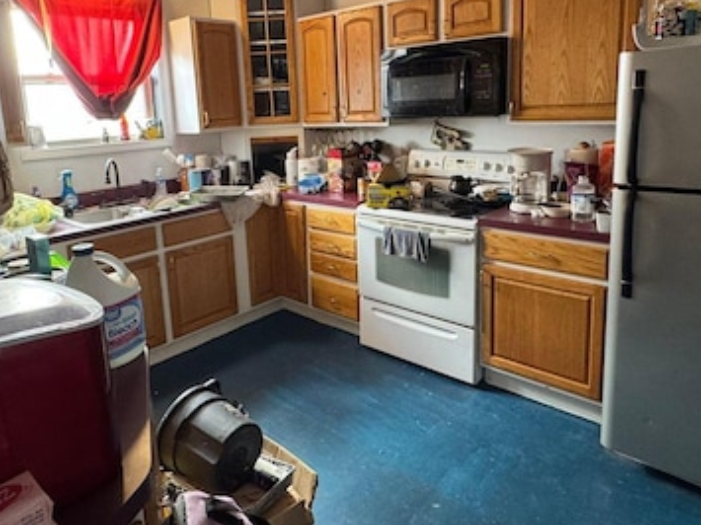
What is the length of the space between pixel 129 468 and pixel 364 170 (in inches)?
102

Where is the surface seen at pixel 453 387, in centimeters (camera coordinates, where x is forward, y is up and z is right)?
(273, -61, 51)

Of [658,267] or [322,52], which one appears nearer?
[658,267]

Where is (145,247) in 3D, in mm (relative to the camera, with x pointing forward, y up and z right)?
(2725, 100, -1158)

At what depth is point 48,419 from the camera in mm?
745

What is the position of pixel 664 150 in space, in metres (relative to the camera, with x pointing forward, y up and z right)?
(1.78, 0.41, 1.09)

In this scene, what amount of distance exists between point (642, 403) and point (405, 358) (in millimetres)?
1160

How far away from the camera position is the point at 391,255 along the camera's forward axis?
9.06 ft

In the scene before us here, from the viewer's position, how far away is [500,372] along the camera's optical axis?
8.78 feet

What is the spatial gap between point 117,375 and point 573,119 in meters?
2.25

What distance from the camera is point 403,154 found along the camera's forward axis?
10.7 ft

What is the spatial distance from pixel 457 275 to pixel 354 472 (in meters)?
1.02

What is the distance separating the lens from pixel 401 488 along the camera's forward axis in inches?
81.7

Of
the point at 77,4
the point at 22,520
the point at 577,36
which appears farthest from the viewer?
the point at 77,4

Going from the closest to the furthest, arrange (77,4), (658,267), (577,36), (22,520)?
(22,520)
(658,267)
(577,36)
(77,4)

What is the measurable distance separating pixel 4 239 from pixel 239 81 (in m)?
1.88

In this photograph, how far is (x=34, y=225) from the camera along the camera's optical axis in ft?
7.58

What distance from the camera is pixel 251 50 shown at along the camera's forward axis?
10.8ft

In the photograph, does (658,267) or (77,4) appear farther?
(77,4)

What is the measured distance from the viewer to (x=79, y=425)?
30.9 inches

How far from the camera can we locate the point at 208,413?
1643 millimetres

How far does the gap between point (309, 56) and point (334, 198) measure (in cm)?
104

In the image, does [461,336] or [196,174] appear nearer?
[461,336]
